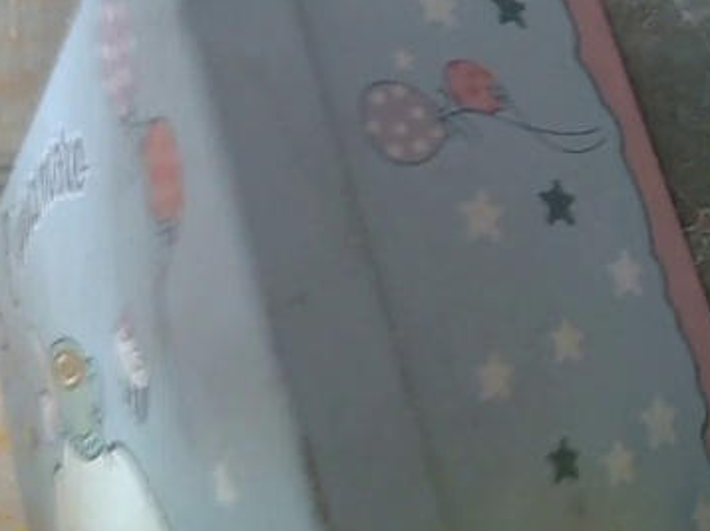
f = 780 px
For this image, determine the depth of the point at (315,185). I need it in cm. The scene depth at the point at (315,185) is 8.6 cm.
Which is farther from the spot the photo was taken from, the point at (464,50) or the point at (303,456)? Of the point at (464,50) and the point at (303,456), the one sitting further away is the point at (464,50).
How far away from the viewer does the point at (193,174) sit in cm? In this image, the depth of the point at (193,174) is roughly 8.4 cm.
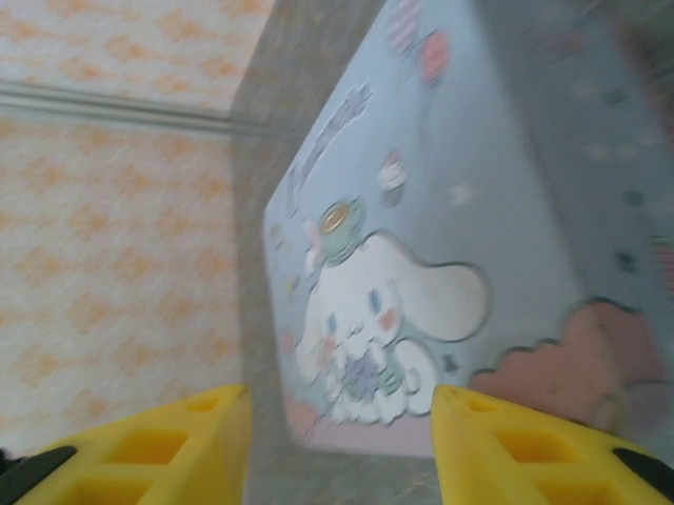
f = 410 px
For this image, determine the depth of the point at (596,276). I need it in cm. The scene depth at the point at (596,276) is 7.8 cm.
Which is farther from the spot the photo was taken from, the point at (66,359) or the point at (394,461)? Of the point at (66,359) and the point at (394,461), the one sitting further away is the point at (66,359).
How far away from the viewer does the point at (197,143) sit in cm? In this image, the depth of the point at (197,143) is roughly 74.5 cm.
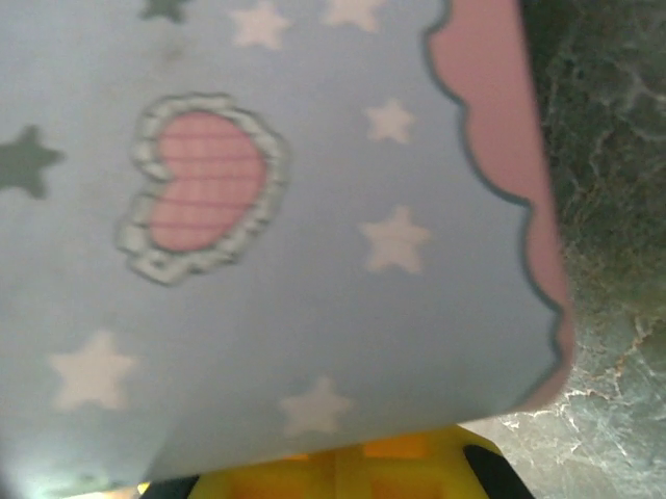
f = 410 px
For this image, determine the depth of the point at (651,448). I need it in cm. The scene depth at the point at (651,448) is 8.2 cm.
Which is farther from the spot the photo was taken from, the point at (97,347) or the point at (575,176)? Of the point at (97,347) and the point at (575,176), the one sitting further away is the point at (575,176).
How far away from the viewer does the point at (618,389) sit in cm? In this image, the depth of the point at (618,389) is roughly 8.4 cm.
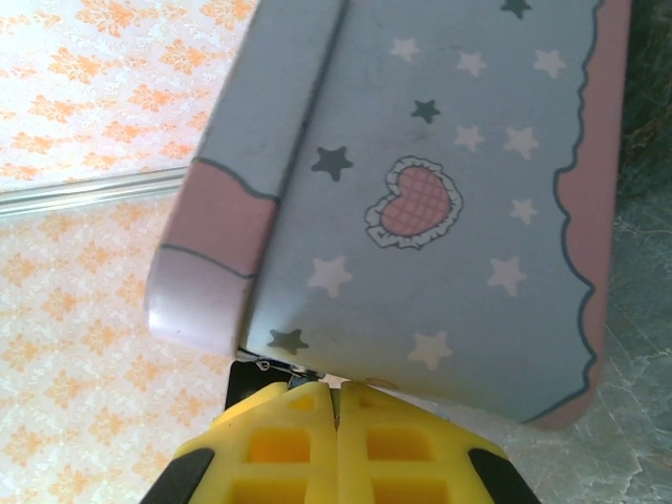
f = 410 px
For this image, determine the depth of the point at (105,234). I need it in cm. The scene depth at the point at (105,234) is 73.4 cm.
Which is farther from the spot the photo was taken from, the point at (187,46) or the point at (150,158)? Of the point at (187,46) and the point at (150,158), the one sitting further away is the point at (150,158).
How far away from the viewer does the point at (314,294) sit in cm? In this image, the depth of the point at (314,294) is roughly 7.1 cm.
